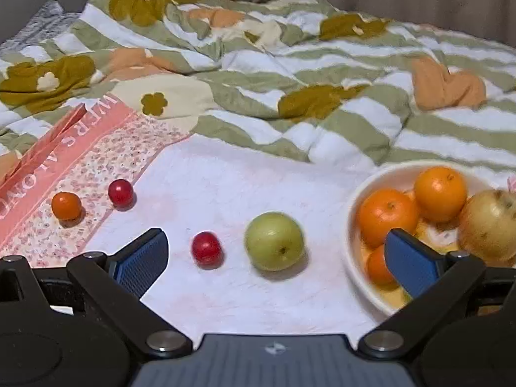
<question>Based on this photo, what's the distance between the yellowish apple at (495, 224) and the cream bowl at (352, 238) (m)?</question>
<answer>0.13</answer>
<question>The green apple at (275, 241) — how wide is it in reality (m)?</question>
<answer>0.05</answer>
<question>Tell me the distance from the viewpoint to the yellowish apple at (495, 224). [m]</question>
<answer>0.28</answer>
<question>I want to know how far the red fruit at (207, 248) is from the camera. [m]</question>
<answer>0.33</answer>
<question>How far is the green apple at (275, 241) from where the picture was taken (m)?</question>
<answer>0.31</answer>
